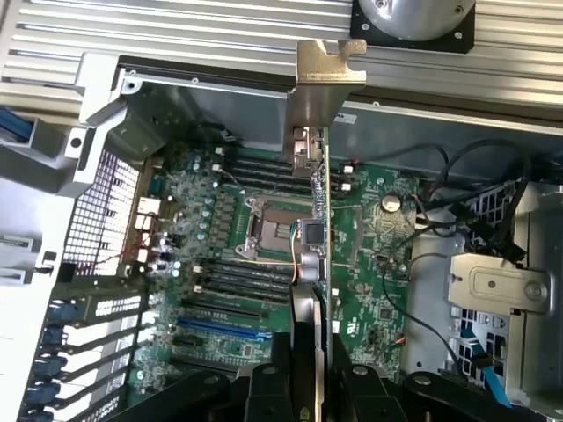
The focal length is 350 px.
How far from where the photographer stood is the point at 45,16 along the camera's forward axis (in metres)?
0.475

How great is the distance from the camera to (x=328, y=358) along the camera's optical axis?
0.112 m

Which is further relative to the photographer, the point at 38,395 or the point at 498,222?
the point at 498,222

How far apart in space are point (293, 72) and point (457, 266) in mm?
306

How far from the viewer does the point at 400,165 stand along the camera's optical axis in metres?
0.384

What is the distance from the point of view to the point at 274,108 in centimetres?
28.6

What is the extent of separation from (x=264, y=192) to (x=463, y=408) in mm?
332

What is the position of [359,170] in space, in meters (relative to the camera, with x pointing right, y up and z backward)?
(0.091, 0.052, -0.400)

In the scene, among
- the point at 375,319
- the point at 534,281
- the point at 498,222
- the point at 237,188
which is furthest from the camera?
the point at 237,188

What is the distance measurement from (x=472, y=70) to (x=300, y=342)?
0.461 metres

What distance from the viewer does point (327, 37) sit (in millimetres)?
455

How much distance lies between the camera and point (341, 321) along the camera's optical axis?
373 millimetres

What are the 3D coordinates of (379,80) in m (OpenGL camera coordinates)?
(0.127, 0.173, -0.442)

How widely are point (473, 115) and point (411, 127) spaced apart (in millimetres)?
45

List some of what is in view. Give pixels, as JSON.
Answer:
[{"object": "metal bracket", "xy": [321, 88]}]

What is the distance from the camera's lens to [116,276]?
354 millimetres

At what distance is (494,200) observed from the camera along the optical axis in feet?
1.128

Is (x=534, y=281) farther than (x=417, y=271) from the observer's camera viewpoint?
No
